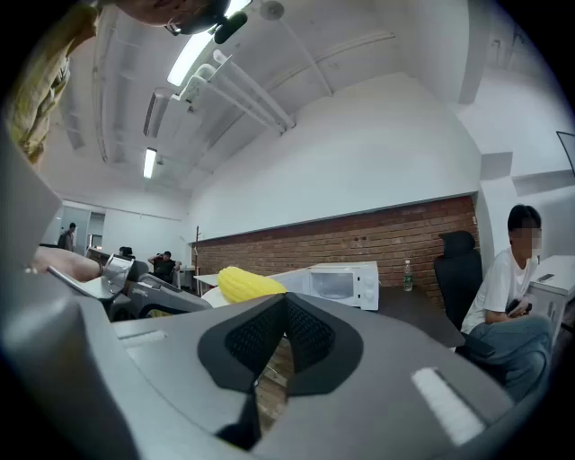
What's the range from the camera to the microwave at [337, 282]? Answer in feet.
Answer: 2.6 feet
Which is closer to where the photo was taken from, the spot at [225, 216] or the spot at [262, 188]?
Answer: the spot at [262, 188]
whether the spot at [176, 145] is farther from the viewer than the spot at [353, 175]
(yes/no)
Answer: yes
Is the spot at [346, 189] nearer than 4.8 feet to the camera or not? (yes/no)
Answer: yes
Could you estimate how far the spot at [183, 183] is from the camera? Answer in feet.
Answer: 10.8 feet
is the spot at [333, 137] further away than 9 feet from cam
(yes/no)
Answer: no
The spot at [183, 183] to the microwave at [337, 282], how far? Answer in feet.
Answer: 14.8 feet
